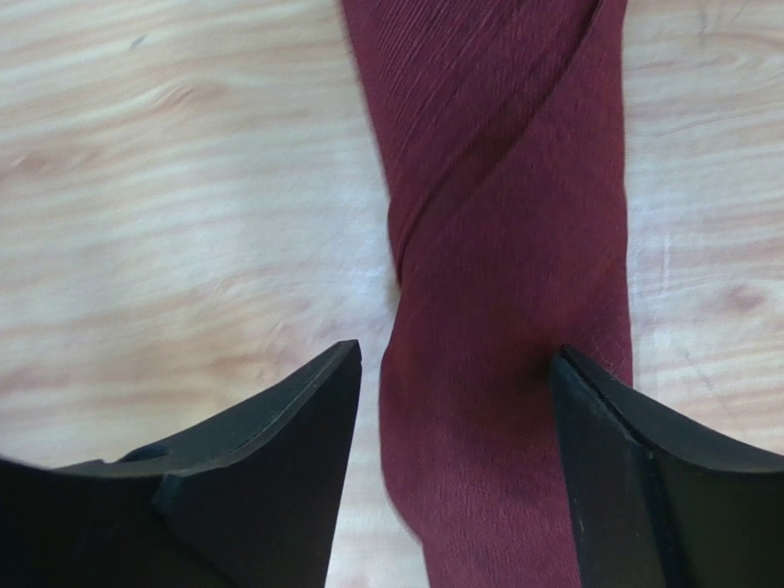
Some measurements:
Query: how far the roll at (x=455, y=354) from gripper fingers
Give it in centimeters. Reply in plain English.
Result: 0.6 cm.
